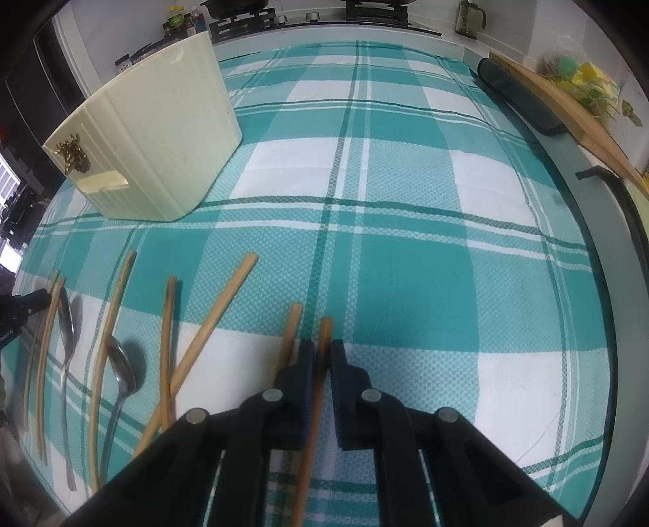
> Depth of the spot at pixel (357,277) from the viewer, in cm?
13.9 cm
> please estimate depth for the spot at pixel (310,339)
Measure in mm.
127 mm
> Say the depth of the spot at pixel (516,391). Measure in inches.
3.9 in
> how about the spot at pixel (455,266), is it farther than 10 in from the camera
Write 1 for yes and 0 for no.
0
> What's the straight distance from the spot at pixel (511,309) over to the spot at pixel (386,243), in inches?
3.6 in
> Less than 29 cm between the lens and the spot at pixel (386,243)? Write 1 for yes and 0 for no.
1
